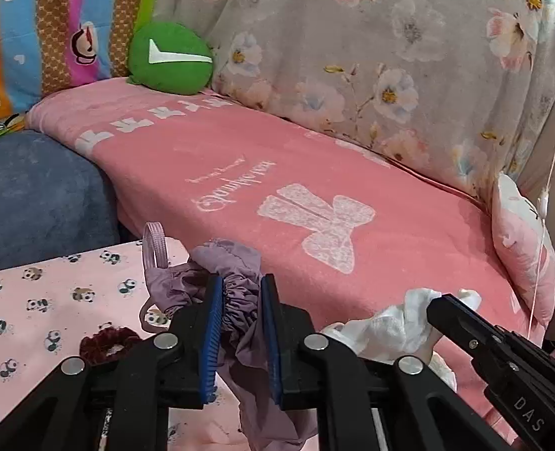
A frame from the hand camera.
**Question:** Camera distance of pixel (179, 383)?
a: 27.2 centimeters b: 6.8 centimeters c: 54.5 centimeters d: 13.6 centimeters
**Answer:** b

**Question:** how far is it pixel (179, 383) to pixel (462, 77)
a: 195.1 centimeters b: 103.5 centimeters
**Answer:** b

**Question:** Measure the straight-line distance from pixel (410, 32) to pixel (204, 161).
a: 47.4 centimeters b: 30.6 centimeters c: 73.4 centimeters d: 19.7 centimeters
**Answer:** c

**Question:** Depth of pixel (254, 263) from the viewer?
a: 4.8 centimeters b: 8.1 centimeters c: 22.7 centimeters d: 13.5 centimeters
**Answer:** d

